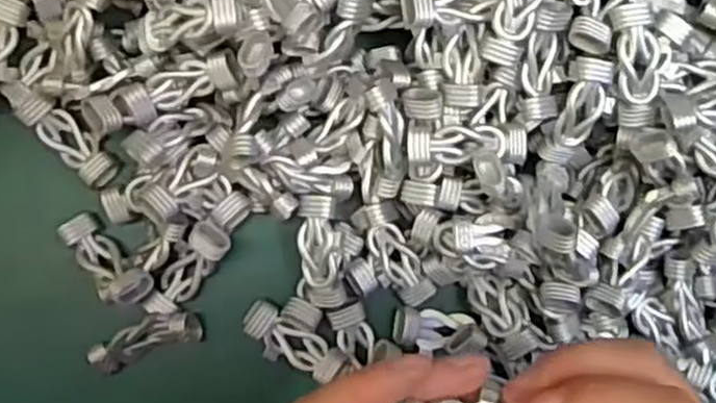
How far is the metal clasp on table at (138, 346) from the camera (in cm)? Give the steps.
Edge pixels: (87, 362), (198, 317)
True size ≈ 4.6 cm
Size in the image = sqrt((198 - 87)^2 + (362 - 317)^2) = 120 px
Focal length ≈ 790 px
Distance = focal length * true size / size in the image = 790 * 4.6 / 120 = 30.3 cm
